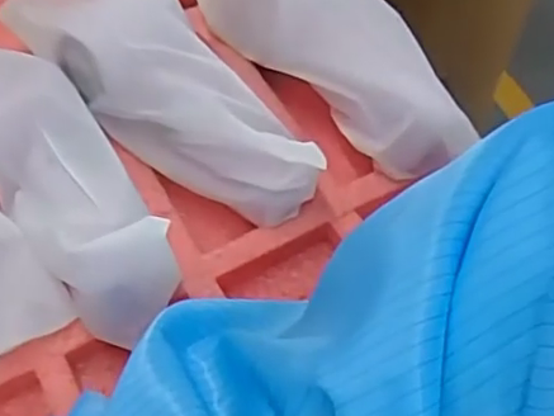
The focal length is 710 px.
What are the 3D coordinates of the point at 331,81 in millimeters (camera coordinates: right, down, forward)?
(29, -66, 385)

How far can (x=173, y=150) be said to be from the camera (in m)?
0.374

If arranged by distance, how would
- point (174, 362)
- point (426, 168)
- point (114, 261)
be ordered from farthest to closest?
1. point (426, 168)
2. point (114, 261)
3. point (174, 362)

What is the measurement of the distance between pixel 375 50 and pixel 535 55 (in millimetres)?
1433

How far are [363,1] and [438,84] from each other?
70mm

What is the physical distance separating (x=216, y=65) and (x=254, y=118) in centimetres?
3.4

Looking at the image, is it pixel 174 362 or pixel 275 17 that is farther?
pixel 275 17

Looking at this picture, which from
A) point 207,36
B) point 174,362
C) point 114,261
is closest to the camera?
point 174,362

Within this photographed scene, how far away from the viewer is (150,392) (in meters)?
0.242

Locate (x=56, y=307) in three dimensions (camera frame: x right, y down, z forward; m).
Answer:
(-0.106, 0.048, 0.334)

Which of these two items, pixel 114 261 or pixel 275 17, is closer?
pixel 114 261

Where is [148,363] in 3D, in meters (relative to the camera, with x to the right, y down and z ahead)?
(-0.046, 0.056, 0.251)

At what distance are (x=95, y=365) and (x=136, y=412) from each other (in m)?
0.123

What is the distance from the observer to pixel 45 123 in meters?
0.354

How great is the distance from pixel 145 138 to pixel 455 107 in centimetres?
16.0

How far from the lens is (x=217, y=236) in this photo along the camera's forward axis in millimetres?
400

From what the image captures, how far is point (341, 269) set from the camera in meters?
0.260

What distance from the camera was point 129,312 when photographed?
1.067 ft

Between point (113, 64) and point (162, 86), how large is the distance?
28 millimetres

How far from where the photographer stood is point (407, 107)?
0.361 m

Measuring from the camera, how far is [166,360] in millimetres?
256

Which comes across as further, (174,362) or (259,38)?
(259,38)

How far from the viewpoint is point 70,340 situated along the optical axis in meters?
0.337
